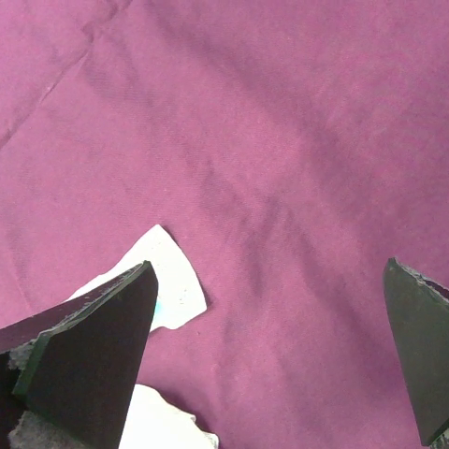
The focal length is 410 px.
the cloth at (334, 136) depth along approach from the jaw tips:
0.095 m
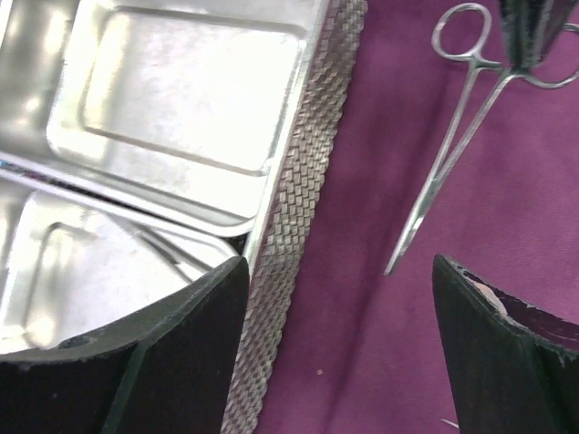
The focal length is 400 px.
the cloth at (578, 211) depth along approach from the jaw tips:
0.038 m
